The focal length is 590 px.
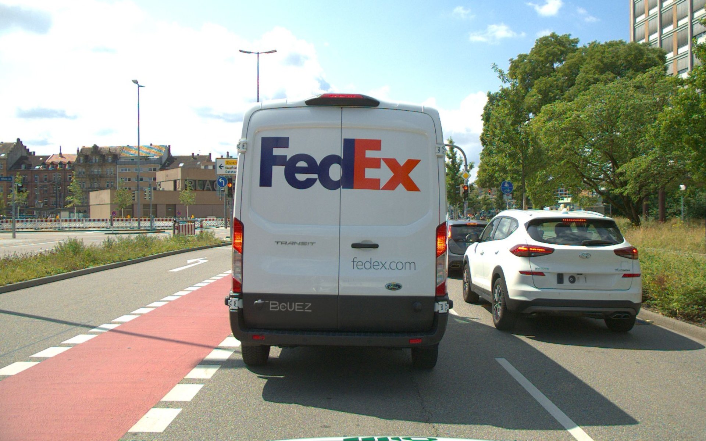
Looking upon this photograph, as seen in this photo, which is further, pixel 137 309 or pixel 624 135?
pixel 624 135

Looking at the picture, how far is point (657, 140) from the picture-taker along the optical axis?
17.8 meters

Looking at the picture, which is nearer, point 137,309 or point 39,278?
point 137,309

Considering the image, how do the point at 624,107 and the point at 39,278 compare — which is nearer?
the point at 39,278

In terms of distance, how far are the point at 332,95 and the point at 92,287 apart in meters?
8.90

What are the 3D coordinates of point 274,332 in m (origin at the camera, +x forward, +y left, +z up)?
(5.01, 0.71, -0.93)

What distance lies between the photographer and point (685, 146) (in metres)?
17.5

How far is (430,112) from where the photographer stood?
17.6 ft

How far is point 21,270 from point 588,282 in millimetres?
12033

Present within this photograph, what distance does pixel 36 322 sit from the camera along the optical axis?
8.21m

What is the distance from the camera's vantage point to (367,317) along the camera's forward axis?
5105mm

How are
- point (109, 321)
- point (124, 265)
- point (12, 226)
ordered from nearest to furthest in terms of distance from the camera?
1. point (109, 321)
2. point (124, 265)
3. point (12, 226)

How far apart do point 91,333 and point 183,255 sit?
550 inches

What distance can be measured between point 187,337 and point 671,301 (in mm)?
7219

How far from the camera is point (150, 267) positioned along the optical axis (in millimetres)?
16761

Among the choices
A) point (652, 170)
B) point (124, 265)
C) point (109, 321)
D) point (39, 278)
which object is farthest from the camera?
point (652, 170)

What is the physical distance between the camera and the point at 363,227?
5198 mm

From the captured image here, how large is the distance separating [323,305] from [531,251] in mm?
3666

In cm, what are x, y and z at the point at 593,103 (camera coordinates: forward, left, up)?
(3121, -1232, 568)

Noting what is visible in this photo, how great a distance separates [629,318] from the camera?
8.07 meters

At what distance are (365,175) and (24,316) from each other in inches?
253

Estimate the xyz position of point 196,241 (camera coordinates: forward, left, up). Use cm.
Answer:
(2518, 688, -98)

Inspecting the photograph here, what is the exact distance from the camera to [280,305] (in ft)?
17.0
